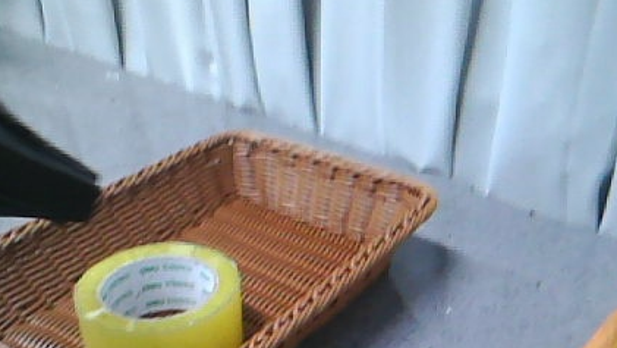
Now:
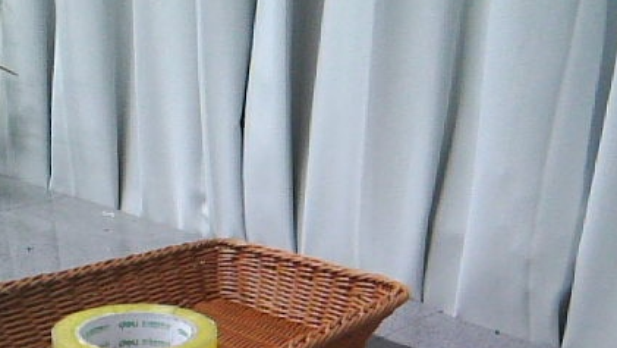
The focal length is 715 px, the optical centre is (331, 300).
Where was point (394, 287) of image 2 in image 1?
[422, 194]
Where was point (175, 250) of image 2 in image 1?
[187, 154]
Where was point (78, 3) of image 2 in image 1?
out of view
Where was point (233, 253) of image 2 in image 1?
[249, 148]
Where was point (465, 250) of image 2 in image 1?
[498, 126]
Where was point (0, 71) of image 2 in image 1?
out of view
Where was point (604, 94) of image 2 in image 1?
out of view
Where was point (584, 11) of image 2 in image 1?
out of view
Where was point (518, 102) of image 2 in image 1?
out of view
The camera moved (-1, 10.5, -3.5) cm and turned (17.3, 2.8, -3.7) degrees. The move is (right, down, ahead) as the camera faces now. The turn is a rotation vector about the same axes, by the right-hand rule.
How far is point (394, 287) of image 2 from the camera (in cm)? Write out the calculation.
Same point in image 1: (422, 194)
Lens distortion: small
Without the rotation = (422, 194) rotated by (-17.3, -2.8, 3.7) degrees = (386, 416)
Parallax in y = 416 - 287 = 129 px
Pixels from centre = 416 - 300 = 116 px
Depth = (focal length * move down - pixels from centre * move ahead) / parallax = (715 * 10.5 - 116 * (-3.5)) / 129 = (7507.5 - (-406)) / 129 = 7913.5 / 129 = 61.3 cm
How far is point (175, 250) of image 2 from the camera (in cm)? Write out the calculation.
Same point in image 1: (187, 154)
Lens distortion: small
Without the rotation = (187, 154) rotated by (-17.3, -2.8, 3.7) degrees = (156, 362)
Parallax in y = 362 - 250 = 112 px
Pixels from centre = 362 - 300 = 62 px
Depth = (focal length * move down - pixels from centre * move ahead) / parallax = (715 * 10.5 - 62 * (-3.5)) / 112 = (7507.5 - (-217)) / 112 = 7724.5 / 112 = 69.0 cm
